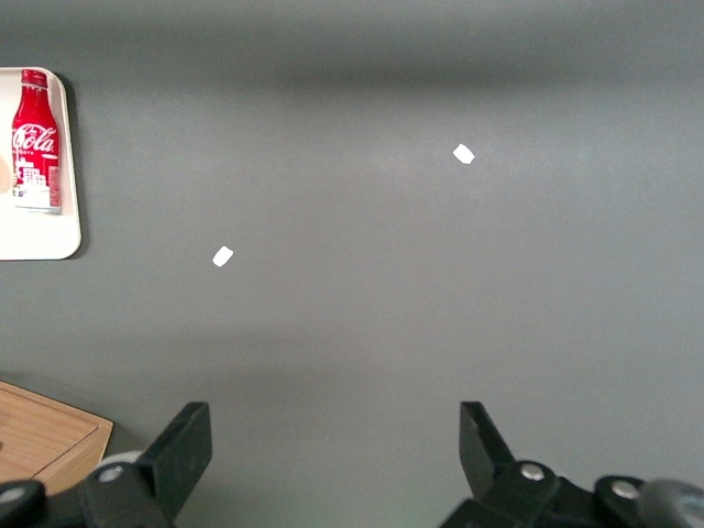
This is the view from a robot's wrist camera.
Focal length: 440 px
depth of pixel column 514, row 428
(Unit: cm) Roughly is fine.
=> I'd say 64 cm.
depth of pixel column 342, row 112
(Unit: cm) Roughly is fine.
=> About 57 cm from the camera.
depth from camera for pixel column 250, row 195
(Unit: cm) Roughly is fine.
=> Roughly 58 cm.
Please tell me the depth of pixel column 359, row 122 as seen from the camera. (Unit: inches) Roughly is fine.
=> Looks like 22 in.
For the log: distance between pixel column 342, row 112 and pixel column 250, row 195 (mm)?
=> Straight line: 162 mm.
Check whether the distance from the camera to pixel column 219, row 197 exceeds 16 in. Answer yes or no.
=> yes
